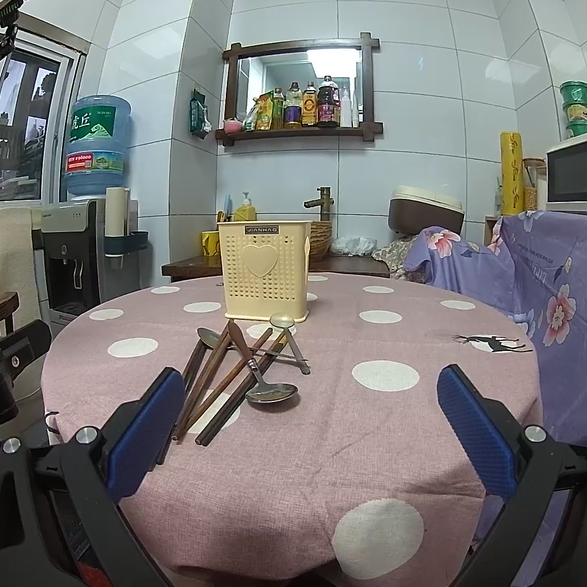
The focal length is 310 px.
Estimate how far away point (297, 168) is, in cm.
135.6
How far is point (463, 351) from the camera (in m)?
0.355
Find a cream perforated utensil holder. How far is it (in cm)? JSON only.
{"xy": [263, 255], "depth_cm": 46.2}
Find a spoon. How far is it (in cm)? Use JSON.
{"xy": [266, 392], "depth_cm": 25.8}
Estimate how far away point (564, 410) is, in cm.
47.7
